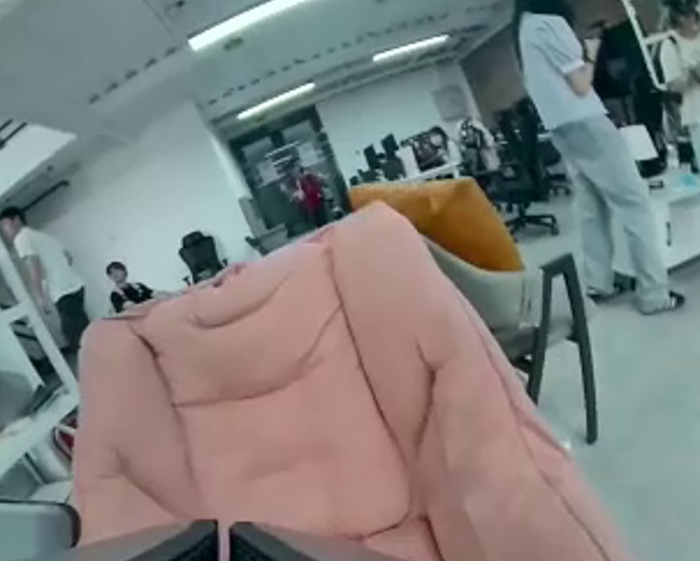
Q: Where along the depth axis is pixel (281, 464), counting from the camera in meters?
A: 0.527
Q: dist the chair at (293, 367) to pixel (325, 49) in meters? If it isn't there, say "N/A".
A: 5.379
